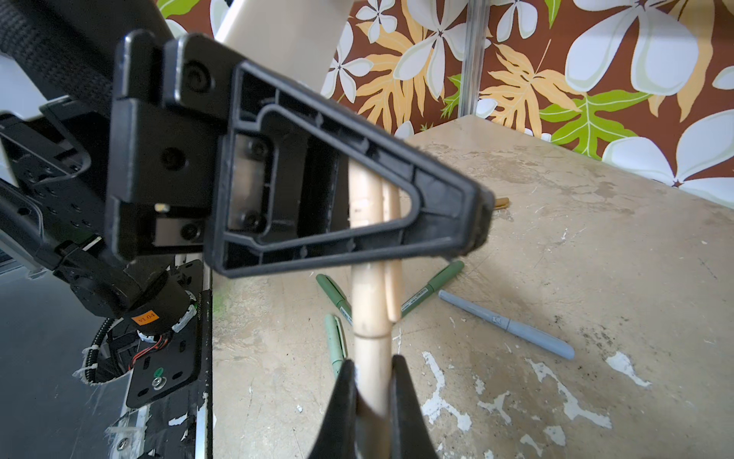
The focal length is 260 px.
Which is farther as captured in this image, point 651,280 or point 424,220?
point 651,280

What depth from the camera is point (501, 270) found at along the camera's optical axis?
0.341m

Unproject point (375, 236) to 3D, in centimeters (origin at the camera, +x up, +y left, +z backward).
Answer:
(-0.2, -0.3, -7.0)

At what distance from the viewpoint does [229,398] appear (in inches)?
10.86

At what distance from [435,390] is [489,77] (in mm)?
720

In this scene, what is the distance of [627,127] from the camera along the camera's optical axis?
0.463 meters

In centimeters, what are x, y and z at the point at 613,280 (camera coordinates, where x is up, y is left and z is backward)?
(-5.9, -29.6, -30.9)

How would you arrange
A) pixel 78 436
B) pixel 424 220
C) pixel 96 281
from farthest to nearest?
pixel 78 436
pixel 96 281
pixel 424 220

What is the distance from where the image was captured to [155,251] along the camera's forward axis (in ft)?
0.281

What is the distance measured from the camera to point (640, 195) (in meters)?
0.403

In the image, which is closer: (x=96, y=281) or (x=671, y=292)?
(x=96, y=281)

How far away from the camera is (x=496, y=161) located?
53.2cm

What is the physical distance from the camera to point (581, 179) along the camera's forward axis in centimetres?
45.3

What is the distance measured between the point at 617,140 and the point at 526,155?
149 mm

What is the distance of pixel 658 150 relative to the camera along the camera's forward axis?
43.9 cm

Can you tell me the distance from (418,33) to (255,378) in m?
0.707

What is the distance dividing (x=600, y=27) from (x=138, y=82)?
66.9cm

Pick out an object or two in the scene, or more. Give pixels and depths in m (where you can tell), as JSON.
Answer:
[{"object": "light blue pen", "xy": [512, 326], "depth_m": 0.276}, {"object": "beige pen", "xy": [369, 313]}]
